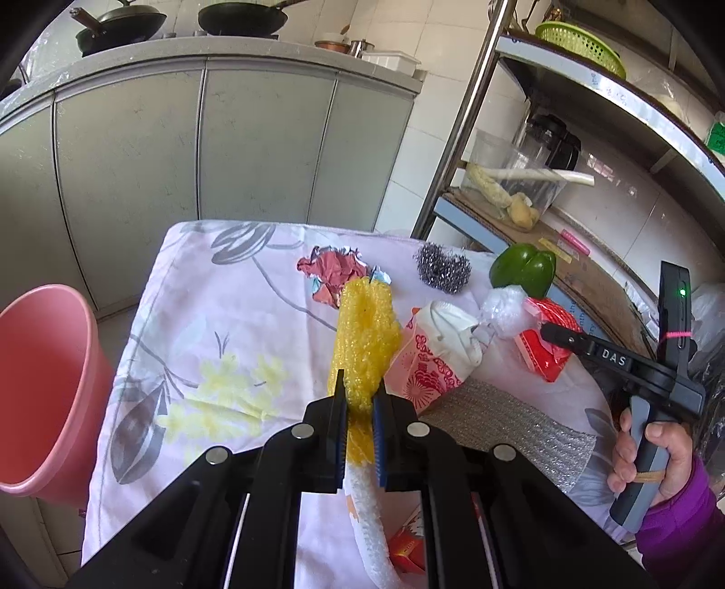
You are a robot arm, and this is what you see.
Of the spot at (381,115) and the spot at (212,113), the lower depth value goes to the spot at (212,113).
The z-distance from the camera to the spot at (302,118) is sixty-seven centimetres.
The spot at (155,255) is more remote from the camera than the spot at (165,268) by forty-two centimetres.
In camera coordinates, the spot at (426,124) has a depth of eighty-seven centimetres.
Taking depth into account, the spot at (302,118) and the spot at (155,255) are fifty-nine centimetres apart.
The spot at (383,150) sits ninety-six centimetres from the camera.
